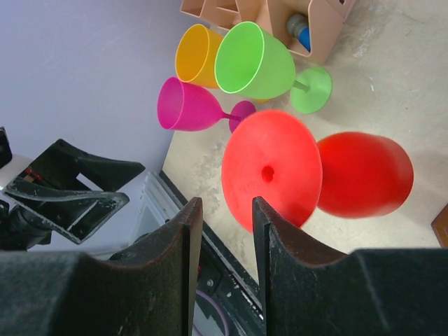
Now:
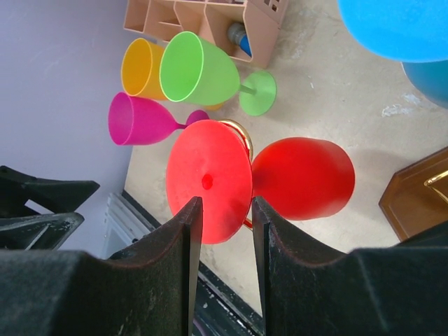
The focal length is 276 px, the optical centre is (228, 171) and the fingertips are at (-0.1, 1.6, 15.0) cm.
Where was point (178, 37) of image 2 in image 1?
[240, 26]
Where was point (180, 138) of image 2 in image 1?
[240, 128]
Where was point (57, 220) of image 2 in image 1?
[105, 197]
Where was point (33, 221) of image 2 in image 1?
[84, 196]
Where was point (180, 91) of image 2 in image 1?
[235, 82]
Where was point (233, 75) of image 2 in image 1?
[290, 70]
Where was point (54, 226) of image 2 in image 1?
[102, 203]
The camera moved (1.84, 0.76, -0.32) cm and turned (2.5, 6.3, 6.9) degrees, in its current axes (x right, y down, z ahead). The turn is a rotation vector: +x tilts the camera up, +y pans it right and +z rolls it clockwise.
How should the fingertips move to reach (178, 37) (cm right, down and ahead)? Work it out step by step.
In image 1: (240, 26)
Lens distortion: small
With the camera's turn undone = (240, 26) rotated by (-2.5, -6.3, -6.9) degrees = (193, 42)
Shift in x = 193 − 178 = 15 px
Pixels from centre = 193 − 228 = -35 px
Depth = (focal length × move right − pixels from centre × move ahead) / shift = (276 × 1.84 − (-35) × (-0.32)) / 15 = (507.84 − 11.2) / 15 = 496.64 / 15 = 33.1 cm
Right of the camera ≈ -6.0 cm
Down from the camera ≈ -16.3 cm
From the fingertips = (right, down, depth) − fingertips = (-6.0, -16.3, 33.1) − (-0.1, 1.6, 15.0) = (-5.9, -17.9, 18.1) cm
Between the fingers? no
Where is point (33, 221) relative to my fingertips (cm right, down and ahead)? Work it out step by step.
In image 1: (84, 196)
Lens distortion: small, but the point shifts too little to triangulate reliably
Depth by eye ≈ 28.4 cm
Right of the camera ≈ -20.4 cm
Down from the camera ≈ 5.2 cm
From the fingertips = (right, down, depth) − fingertips = (-20.4, 5.2, 28.4) − (-0.1, 1.6, 15.0) = (-20.3, 3.6, 13.4) cm
Between the fingers? no
